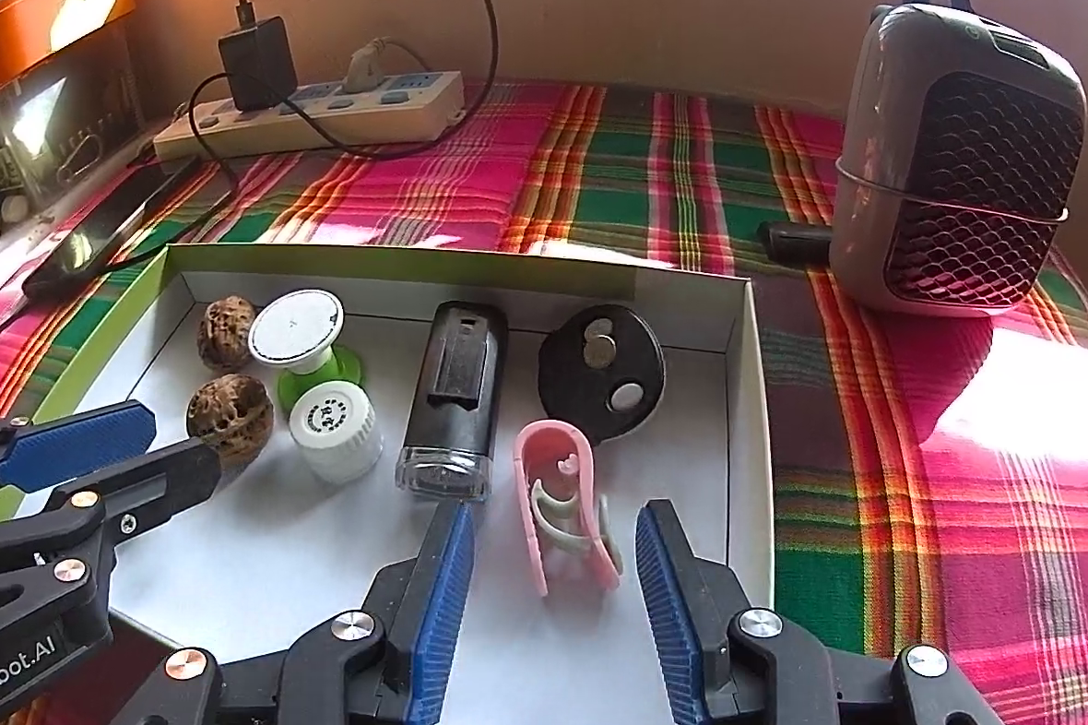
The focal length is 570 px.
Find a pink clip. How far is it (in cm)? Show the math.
Pixel: (565, 519)
Opposite edges: (522, 516), (604, 500)
Size in the image = sqrt((604 - 522)**2 + (516 - 500)**2) = 84 px
Physical size ~ 2.2 cm
Distance = focal length * physical size / size in the image = 570 * 2.2 / 84 = 14.9 cm
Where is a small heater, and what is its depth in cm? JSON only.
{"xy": [965, 124], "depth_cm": 14.4}
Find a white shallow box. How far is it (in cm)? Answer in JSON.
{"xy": [555, 682], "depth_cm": 12.8}
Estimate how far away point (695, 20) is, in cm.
34.9
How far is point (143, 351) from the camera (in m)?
0.20
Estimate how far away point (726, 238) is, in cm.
25.5
